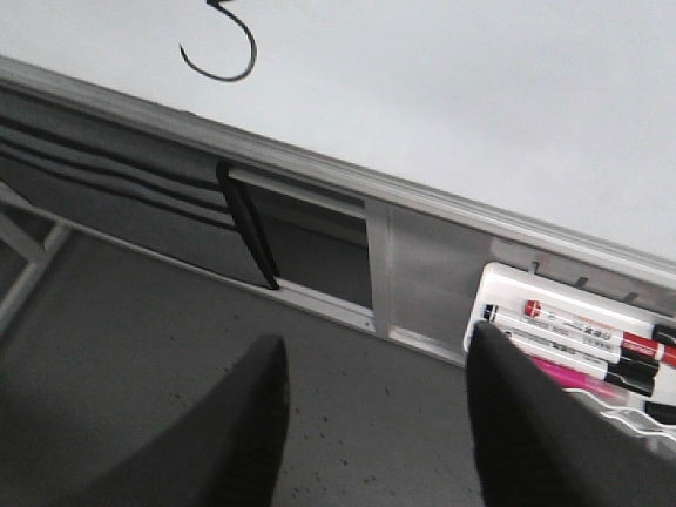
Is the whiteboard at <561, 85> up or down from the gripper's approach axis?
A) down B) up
B
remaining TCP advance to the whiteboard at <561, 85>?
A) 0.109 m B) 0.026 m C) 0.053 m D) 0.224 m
D
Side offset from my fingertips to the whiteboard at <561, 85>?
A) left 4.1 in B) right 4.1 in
B
